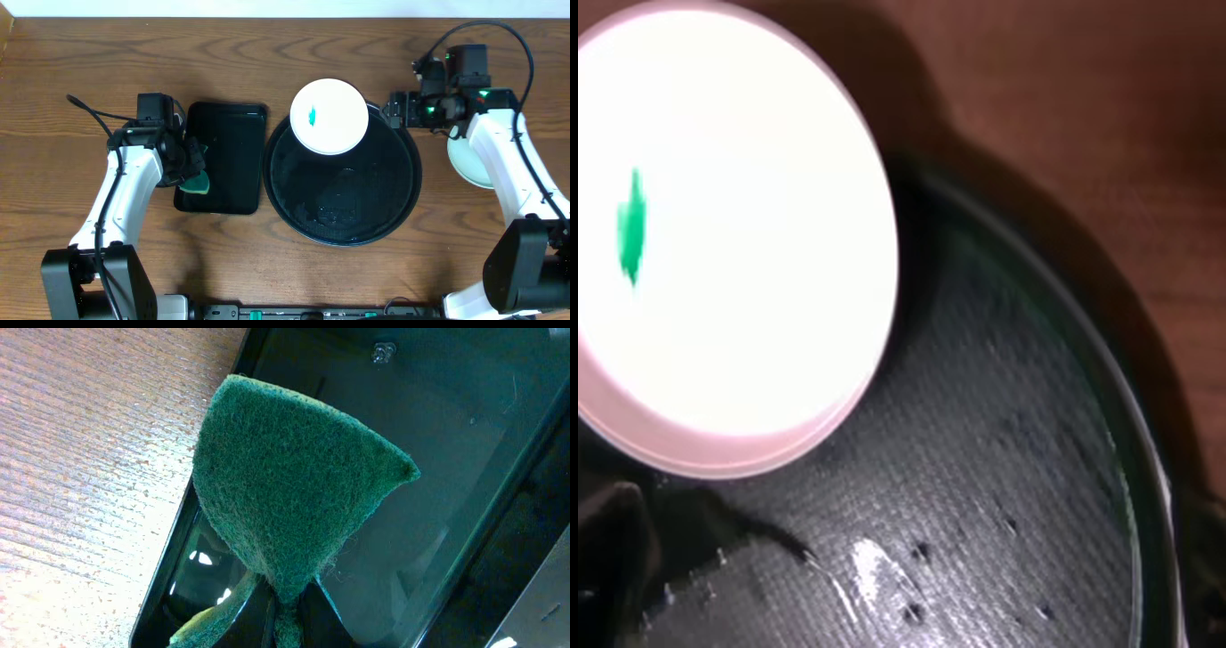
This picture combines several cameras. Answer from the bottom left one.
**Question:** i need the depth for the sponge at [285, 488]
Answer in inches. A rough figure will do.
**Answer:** 3

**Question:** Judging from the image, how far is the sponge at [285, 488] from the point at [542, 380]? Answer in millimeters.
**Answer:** 183

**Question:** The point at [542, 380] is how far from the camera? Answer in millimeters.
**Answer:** 168

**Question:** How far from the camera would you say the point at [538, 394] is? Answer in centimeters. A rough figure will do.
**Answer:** 17

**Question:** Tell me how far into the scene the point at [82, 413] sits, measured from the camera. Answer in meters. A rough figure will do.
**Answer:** 0.14

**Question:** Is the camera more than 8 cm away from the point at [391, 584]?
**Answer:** yes

